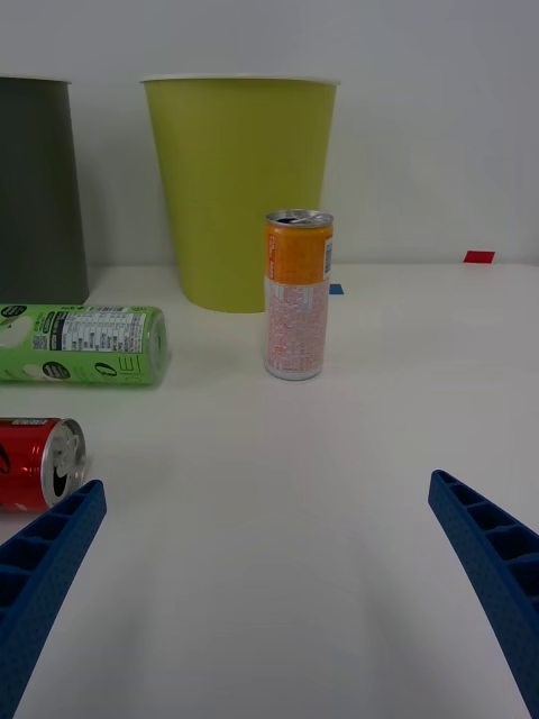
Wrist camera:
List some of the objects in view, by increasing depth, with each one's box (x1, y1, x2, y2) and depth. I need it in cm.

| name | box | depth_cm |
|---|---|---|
| red soda can | [0, 418, 86, 512] | 23.3 |
| orange can | [265, 209, 334, 380] | 31.8 |
| green can | [0, 304, 167, 386] | 33.9 |
| yellow-green bin | [143, 75, 338, 312] | 40.8 |
| dark gray bin | [0, 76, 89, 304] | 45.4 |
| blue tape piece | [329, 283, 344, 295] | 57.3 |
| red tape piece | [464, 251, 495, 264] | 67.2 |

